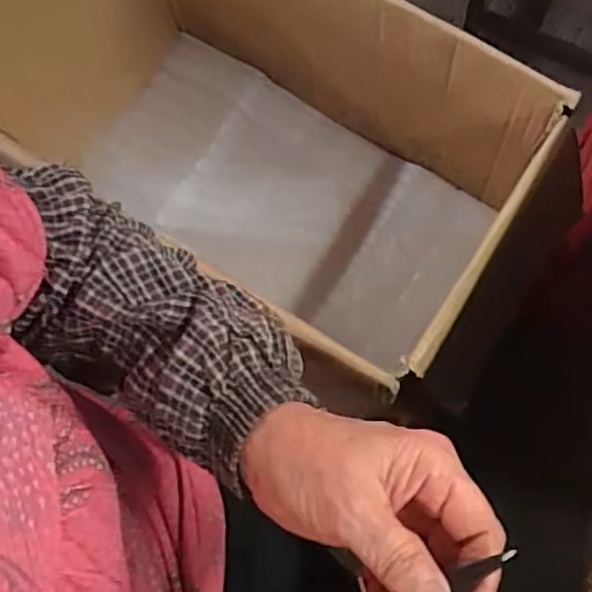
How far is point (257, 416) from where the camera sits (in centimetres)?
30.0

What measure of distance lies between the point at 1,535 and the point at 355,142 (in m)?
0.59

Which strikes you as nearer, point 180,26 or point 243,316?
point 243,316

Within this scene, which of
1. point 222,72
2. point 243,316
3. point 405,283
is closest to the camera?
point 243,316

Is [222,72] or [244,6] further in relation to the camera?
[222,72]

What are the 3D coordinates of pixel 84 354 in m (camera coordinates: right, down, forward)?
(-0.117, 0.033, 0.385)

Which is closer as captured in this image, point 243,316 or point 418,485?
point 418,485

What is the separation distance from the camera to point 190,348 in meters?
0.32

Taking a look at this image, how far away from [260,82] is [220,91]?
1.93 inches

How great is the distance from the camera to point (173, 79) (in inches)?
32.69

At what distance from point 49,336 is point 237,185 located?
42.5 cm

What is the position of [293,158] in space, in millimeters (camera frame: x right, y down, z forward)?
(-1, -159, 768)

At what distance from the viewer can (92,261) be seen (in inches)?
14.86

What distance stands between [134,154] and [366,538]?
64.2 centimetres

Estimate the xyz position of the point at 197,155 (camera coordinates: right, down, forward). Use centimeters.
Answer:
(-11.1, -16.1, 77.9)

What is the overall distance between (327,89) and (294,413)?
535mm

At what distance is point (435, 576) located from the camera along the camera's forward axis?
25.9 cm

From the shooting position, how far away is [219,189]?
0.78 m

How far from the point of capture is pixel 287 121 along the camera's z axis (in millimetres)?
779

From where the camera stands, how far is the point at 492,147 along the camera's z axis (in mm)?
612

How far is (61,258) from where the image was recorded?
1.228 ft

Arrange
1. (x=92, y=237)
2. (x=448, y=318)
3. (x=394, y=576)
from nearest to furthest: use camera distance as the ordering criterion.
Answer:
1. (x=394, y=576)
2. (x=92, y=237)
3. (x=448, y=318)
